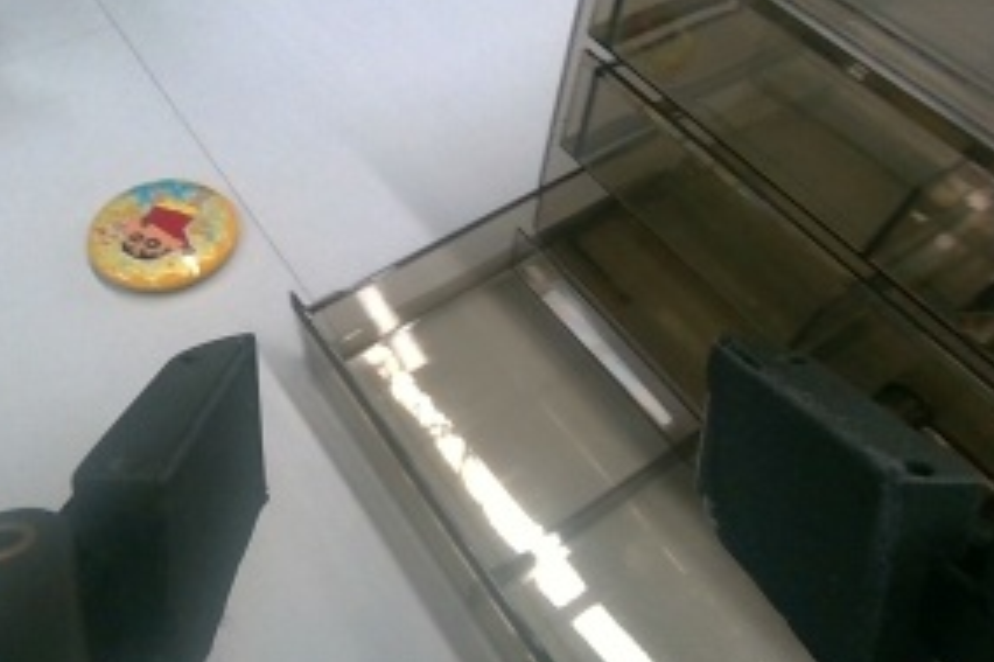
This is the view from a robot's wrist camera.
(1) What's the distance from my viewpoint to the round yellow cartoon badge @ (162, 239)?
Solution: About 22.3cm
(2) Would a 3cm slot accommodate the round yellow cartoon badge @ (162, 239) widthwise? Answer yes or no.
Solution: No
